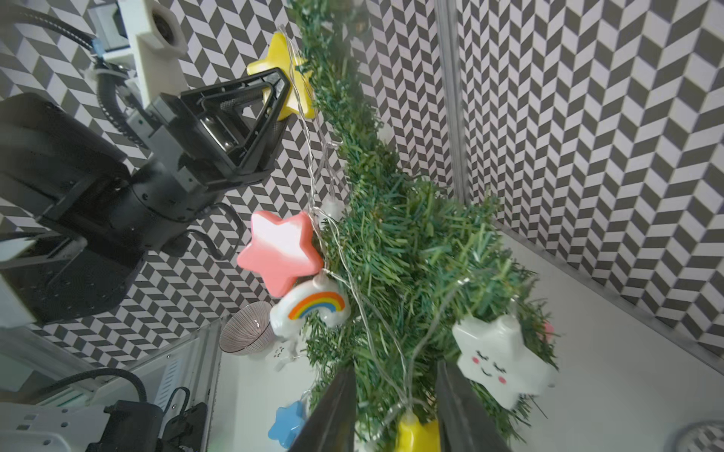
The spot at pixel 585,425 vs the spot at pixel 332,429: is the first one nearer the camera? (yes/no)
No.

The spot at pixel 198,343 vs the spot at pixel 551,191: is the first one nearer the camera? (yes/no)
No.

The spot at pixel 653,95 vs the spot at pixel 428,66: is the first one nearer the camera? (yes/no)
Yes.

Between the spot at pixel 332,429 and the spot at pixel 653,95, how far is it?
47.9 cm.

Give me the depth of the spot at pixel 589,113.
38.3 cm.

